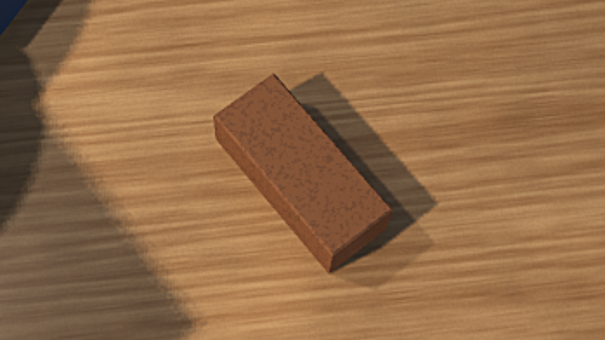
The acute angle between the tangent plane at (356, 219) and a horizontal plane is 0°.
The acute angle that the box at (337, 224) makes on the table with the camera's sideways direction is 51°.
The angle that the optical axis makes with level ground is 68°.
